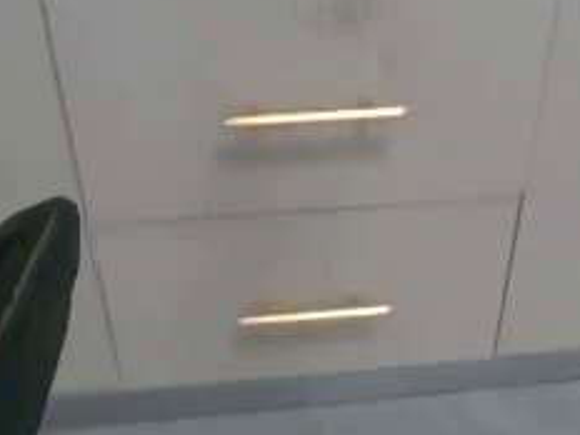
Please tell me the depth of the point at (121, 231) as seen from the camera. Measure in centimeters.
70 cm

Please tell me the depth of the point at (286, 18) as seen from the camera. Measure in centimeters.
61 cm

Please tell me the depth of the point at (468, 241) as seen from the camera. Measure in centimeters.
76 cm

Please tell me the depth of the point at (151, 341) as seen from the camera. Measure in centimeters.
78 cm

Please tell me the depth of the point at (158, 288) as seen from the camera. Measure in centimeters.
75 cm

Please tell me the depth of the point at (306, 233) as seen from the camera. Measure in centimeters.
73 cm

